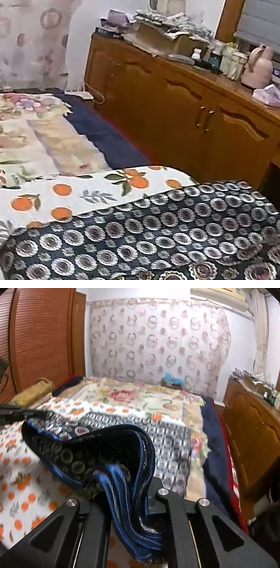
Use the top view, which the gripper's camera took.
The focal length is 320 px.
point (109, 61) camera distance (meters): 2.1
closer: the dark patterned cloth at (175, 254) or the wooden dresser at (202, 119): dark patterned cloth
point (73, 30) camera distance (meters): 2.1
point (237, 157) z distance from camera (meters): 1.4
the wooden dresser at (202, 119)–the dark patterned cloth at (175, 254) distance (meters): 1.3
